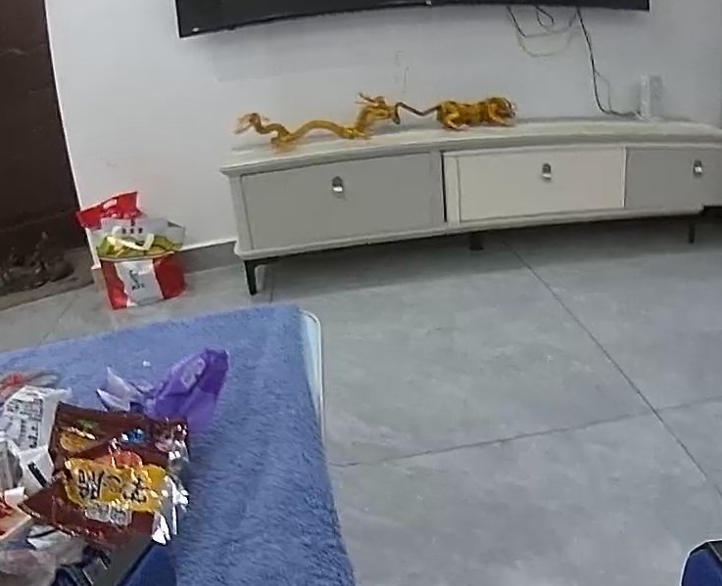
Query: please estimate depth for the spot at pixel <597, 382>
Measure in cm. Roughly is fine. Say it as you would aloud.
Result: one hundred twenty centimetres
Query: From the camera, how far is the spot at pixel <617, 87> (cm)? Roughly is fine. Say it as you would aloud.
Result: one hundred ninety-four centimetres
Query: Please tell me the depth of the spot at pixel <674, 265> as seen from the camera. Measure in cm. Roughly is fine. Say it as you would aloud.
Result: one hundred seventy-four centimetres
Query: Can you tell if the spot at pixel <257, 239> is more than 300 centimetres away from the camera?
Result: no
